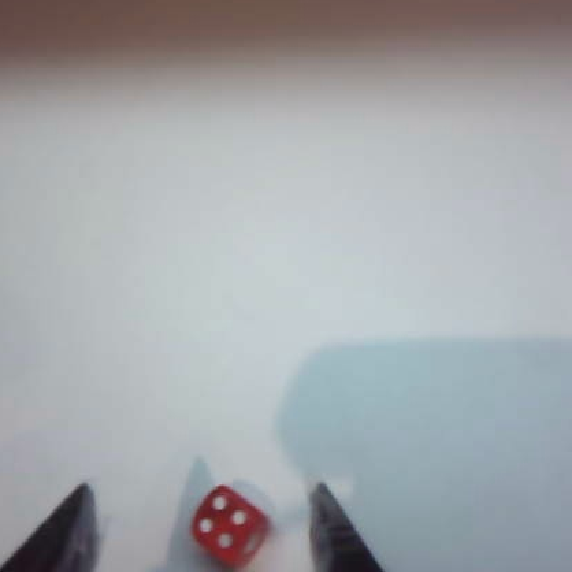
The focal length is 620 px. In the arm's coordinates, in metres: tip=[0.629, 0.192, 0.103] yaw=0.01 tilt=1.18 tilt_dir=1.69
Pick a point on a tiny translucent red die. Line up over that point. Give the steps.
Tiny translucent red die: pixel (227, 526)
Spot straight below the gripper: (266, 533)
Error right in the image ~ -0.008 m
Error up in the image ~ 0.001 m
Image right, in the arm's axes = (cos(yaw), sin(yaw)) = (cos(0.01), sin(0.01)) = (1.000, 0.010)
Image up, in the arm's axes = (-sin(yaw), cos(yaw)) = (-0.010, 1.000)
Move = error right * image right + error up * image up = -0.008 * (1.000, 0.010) + 0.001 * (-0.010, 1.000) = (-0.008, 0.001) m
New position = tip + move = (0.629, 0.192) + (-0.008, 0.001) = (0.621, 0.193) m
Length of the move = sqrt((-0.008)**2 + 0.001**2) = 0.008 m
Lined up before moving (within 0.02 m)? 0.008 < 0.02, so yes
